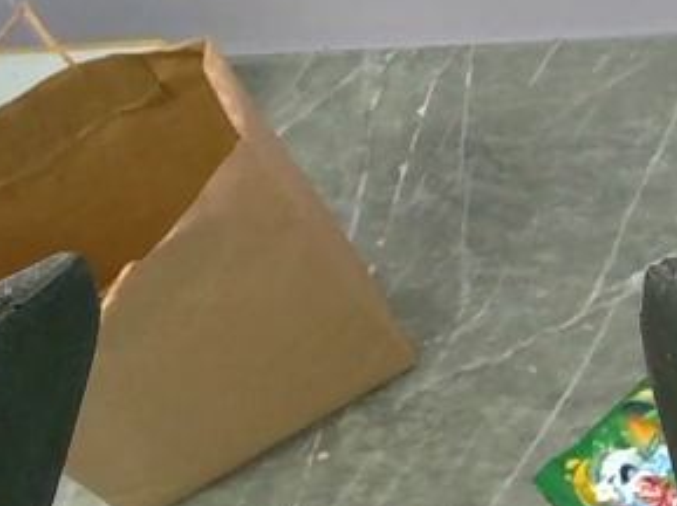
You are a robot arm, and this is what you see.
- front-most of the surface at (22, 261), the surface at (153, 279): the surface at (153, 279)
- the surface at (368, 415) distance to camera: 0.750 m
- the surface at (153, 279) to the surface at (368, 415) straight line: 0.274 m
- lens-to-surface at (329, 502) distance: 0.722 m
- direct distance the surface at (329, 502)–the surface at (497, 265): 0.234 m
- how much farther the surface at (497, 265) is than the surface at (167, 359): 0.176 m
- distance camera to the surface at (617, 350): 0.698 m
